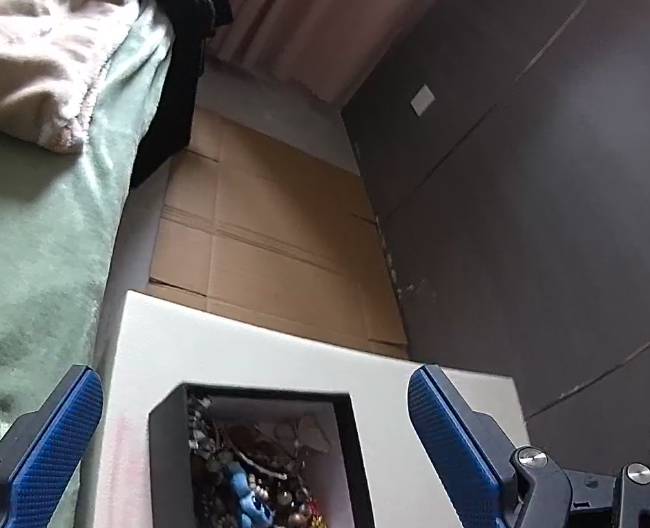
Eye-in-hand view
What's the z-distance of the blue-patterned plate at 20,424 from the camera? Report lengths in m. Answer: Not found
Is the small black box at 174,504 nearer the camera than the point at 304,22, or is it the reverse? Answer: The small black box at 174,504
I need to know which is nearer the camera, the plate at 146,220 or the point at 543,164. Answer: Not in view
